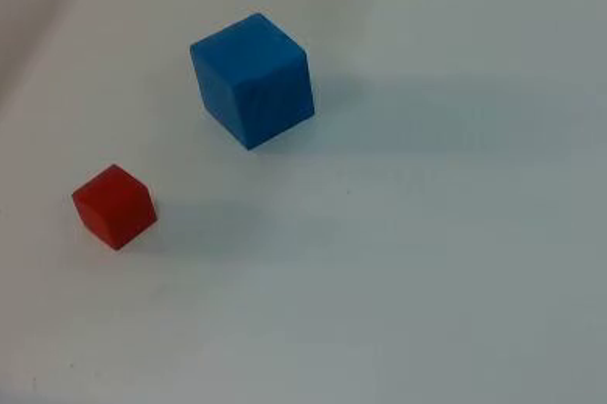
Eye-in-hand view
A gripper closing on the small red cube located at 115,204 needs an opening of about 4 centimeters.
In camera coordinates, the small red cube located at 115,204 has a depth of 50 centimeters.
